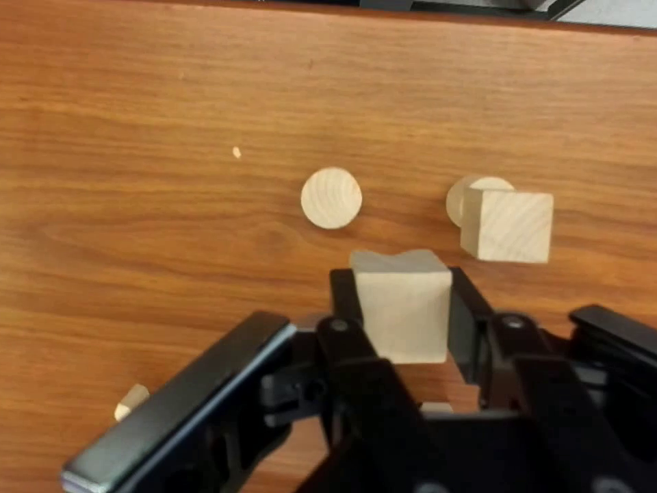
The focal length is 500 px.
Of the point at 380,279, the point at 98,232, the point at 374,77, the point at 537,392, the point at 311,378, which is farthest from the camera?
the point at 98,232

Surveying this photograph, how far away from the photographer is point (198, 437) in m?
0.094

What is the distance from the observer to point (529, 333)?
0.406 ft

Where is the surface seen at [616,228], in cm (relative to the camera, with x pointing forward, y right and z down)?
(27.2, 15.4, -1.0)

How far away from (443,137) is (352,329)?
0.563ft

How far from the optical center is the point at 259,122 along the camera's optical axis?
10.62 inches

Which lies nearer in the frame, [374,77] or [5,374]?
[374,77]

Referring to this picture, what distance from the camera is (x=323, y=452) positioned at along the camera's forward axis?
0.993 feet

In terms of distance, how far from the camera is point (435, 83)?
0.861ft

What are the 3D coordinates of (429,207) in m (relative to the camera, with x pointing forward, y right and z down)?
(0.274, 0.055, -0.021)

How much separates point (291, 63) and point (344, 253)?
10.6cm

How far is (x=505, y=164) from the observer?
0.881 ft

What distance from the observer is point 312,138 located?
270 millimetres

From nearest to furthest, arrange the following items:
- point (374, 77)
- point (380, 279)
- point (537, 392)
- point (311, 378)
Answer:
point (537, 392) < point (311, 378) < point (380, 279) < point (374, 77)

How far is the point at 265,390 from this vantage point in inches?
4.53

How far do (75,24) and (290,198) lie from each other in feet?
0.480

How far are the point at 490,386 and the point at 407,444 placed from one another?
0.176ft

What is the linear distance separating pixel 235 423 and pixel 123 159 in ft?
0.694

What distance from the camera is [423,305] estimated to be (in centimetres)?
16.4

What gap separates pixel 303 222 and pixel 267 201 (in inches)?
0.91

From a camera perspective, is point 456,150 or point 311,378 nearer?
point 311,378

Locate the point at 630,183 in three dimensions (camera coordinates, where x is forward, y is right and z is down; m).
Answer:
(0.268, 0.159, -0.033)

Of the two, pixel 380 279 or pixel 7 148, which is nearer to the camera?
pixel 380 279
